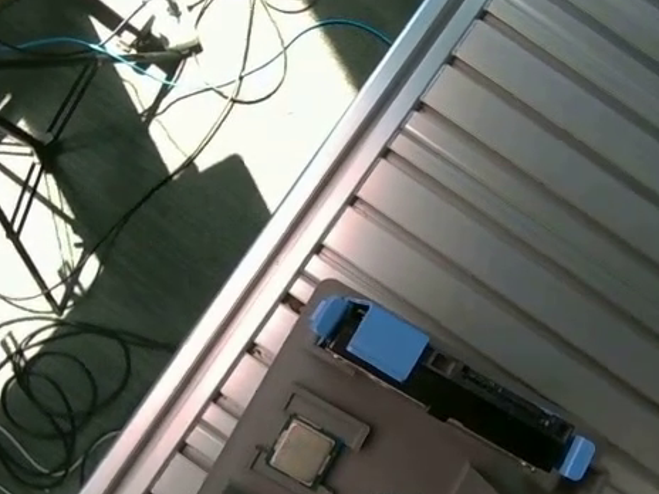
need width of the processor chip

That'd be about 3.5 cm.

